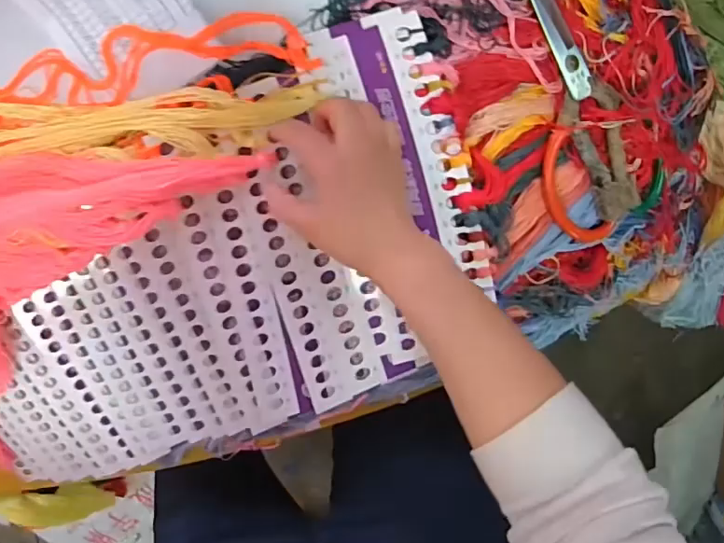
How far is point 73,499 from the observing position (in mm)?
1027

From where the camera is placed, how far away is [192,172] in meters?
0.375

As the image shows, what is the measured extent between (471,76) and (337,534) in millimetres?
384

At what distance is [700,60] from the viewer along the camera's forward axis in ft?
1.171

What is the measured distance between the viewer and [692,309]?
506 millimetres

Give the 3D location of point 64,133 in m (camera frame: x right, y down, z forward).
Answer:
(-0.219, -0.100, 0.375)

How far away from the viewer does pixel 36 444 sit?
18.87 inches

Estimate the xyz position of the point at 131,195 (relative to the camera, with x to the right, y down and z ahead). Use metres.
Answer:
(-0.158, -0.051, 0.371)

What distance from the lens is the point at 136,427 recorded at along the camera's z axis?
459 millimetres

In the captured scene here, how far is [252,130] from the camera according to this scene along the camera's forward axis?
382 mm

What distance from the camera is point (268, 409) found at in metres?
0.427

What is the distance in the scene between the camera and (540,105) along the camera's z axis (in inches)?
15.62

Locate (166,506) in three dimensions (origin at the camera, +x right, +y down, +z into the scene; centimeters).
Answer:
(-20.1, 27.5, 58.8)
